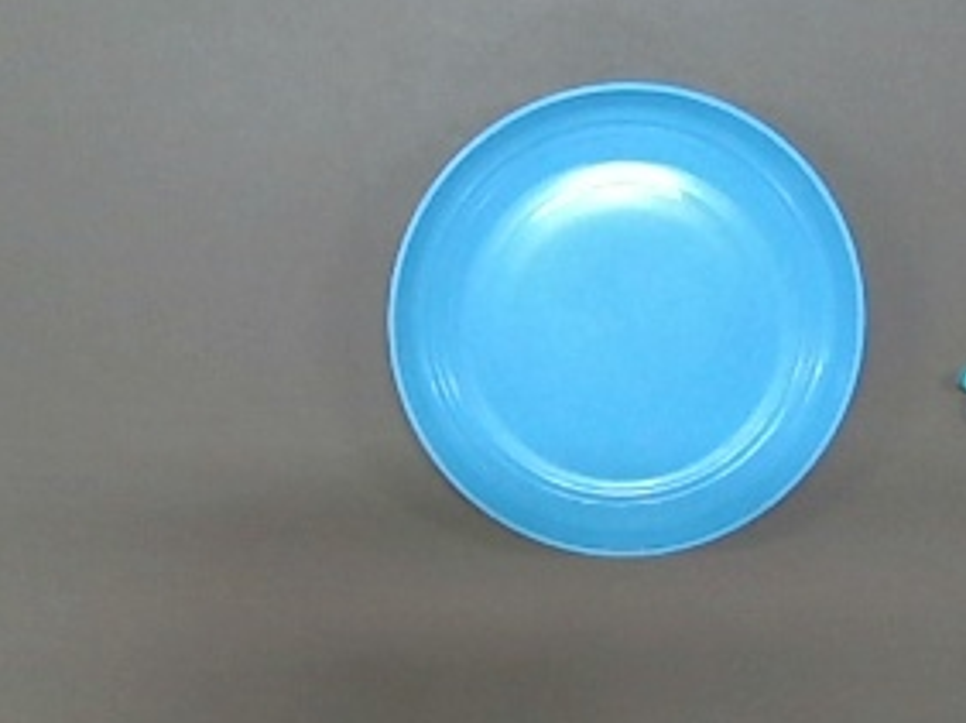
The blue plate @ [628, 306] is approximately 7.6 inches in width.
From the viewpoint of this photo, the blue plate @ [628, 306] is 22.4 inches away.
